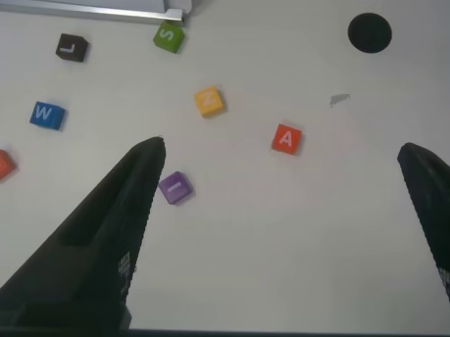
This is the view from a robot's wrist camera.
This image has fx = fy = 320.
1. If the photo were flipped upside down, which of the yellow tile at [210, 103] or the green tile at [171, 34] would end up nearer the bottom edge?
the green tile
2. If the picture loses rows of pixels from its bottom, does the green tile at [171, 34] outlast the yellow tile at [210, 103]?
yes
